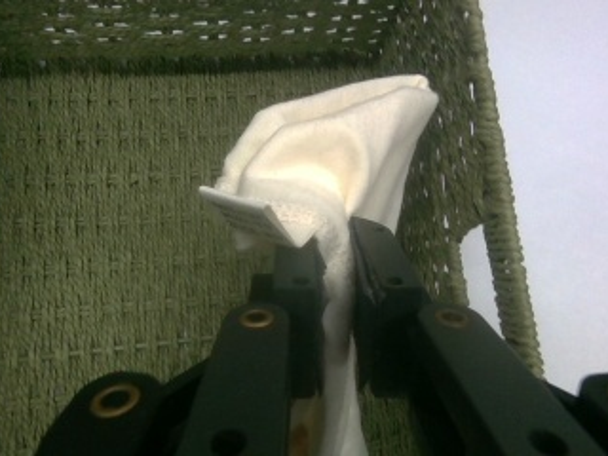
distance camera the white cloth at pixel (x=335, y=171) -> 0.117 m.
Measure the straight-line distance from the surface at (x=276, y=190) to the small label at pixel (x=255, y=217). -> 0.018 m.
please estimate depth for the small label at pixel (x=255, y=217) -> 0.091 m.
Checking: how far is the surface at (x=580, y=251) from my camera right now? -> 0.298 m.
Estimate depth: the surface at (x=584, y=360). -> 0.284 m.
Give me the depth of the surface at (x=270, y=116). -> 0.127 m.
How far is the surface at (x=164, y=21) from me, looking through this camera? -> 0.232 m.
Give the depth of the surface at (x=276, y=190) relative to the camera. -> 0.108 m.
